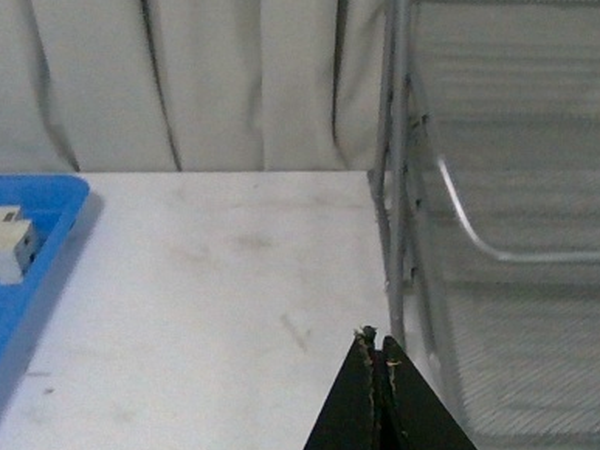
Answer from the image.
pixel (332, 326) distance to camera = 47.6 cm
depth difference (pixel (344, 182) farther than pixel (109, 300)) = 14.3 cm
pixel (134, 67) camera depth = 56.9 cm
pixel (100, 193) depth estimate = 63.2 cm
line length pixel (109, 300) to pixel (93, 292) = 1.7 cm
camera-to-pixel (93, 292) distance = 50.9 cm
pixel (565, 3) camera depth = 52.7 cm
